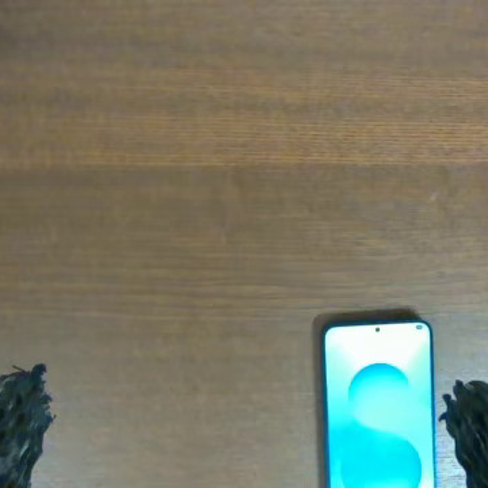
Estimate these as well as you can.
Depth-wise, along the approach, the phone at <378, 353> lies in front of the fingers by 16.3 cm.
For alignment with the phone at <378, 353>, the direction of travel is right.
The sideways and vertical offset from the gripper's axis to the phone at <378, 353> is 8.2 cm to the right and 12.3 cm down.
